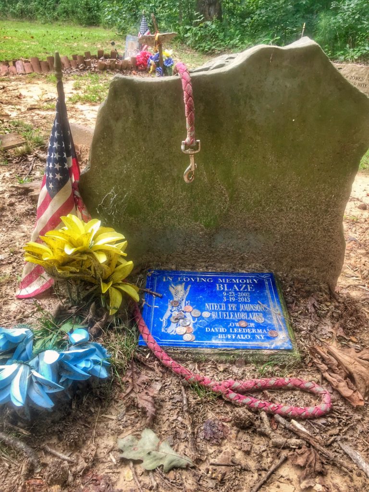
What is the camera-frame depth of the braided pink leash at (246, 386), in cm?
73.3
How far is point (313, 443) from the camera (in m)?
0.653
